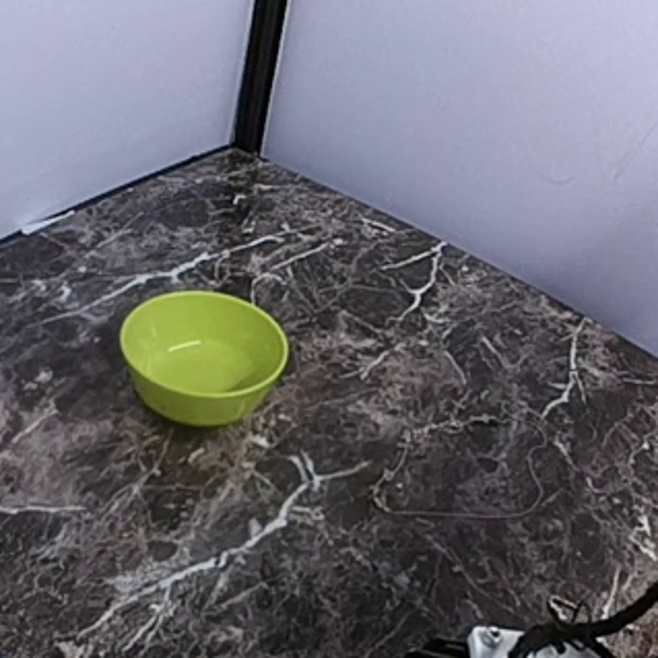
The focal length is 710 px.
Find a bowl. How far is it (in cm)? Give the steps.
Position in the image: (205, 351)
Endpoints: (126, 358), (285, 358)
Size in pixels = 285 - 126 = 159 px
Physical size: about 10.9 cm
Depth = focal length * physical size / size in pixels = 710 * 10.9 / 159 = 48.7 cm
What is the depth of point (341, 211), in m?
0.757
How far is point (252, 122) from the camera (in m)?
0.882
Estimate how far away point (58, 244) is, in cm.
62.9
